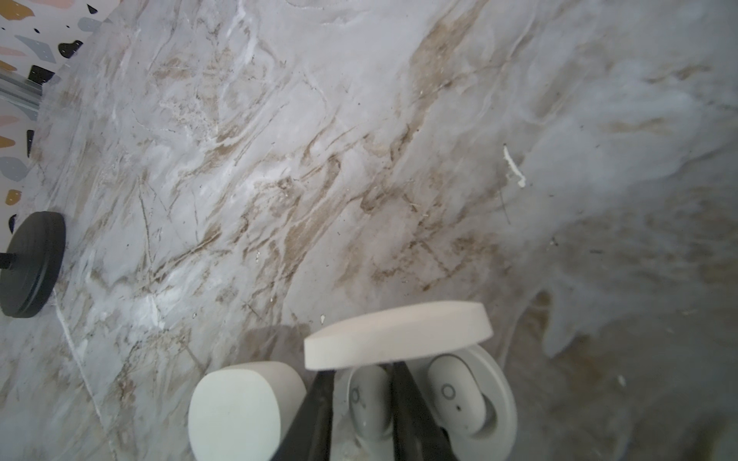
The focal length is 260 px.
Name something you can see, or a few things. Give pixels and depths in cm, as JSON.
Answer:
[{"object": "raised lid", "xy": [399, 335], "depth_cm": 6.7}, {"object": "table", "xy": [279, 160], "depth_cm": 16.9}, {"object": "open charging case", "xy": [504, 399], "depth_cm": 8.5}]

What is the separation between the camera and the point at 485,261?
0.11 m

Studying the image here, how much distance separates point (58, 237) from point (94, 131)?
0.12 meters

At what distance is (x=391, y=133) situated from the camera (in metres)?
0.14

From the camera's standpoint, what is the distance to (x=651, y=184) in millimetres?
89

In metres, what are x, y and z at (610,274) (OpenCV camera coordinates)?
(0.086, 0.015, 0.089)

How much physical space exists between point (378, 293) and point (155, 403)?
0.588 feet

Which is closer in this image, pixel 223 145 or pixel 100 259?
pixel 223 145

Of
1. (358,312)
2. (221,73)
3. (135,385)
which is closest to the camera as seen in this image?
(358,312)

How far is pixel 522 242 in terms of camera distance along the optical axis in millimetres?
102

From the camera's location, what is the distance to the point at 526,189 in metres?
0.10

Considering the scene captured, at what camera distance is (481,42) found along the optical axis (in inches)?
4.92

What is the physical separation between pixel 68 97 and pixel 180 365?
1.515ft

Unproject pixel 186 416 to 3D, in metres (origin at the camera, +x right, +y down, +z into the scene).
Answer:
(-0.110, 0.111, 0.162)

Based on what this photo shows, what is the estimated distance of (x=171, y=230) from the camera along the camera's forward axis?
20.7 cm

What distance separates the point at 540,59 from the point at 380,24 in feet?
0.30

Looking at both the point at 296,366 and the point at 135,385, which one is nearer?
the point at 296,366

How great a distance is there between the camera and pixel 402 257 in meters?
0.12
